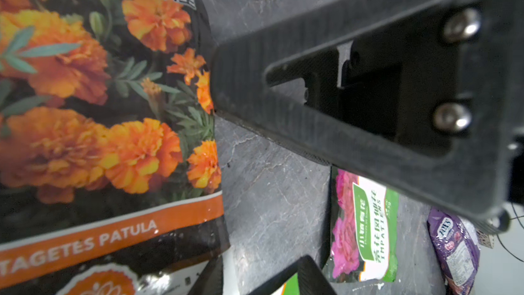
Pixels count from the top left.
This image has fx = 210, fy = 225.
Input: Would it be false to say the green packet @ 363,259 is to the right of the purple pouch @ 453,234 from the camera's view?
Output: yes
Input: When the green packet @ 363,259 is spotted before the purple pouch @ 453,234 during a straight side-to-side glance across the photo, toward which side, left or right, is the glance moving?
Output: right
